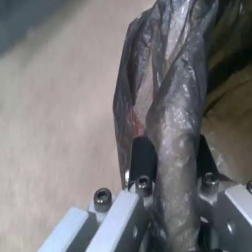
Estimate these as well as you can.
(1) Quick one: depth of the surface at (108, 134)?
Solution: Around 48.0 centimetres.
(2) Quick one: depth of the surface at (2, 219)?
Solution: Around 37.0 centimetres.
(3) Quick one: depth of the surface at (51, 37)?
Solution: Around 62.4 centimetres.
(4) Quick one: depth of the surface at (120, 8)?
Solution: Around 77.0 centimetres.
